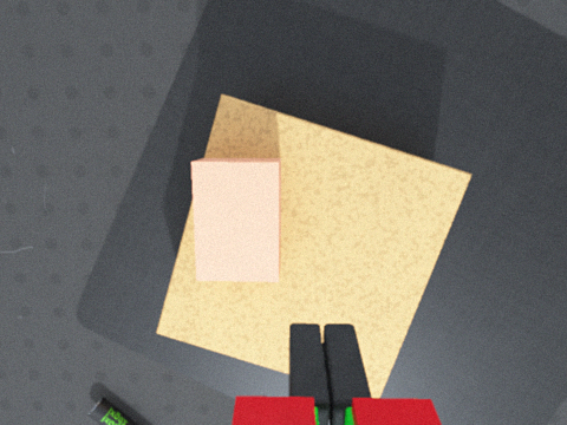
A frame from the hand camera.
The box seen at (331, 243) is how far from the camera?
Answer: 0.201 m
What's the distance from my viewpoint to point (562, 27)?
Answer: 0.232 m
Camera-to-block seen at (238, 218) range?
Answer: 0.176 m
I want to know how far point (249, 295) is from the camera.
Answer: 0.208 m
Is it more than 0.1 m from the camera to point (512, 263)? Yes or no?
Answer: yes
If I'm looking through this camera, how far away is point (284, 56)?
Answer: 0.239 m
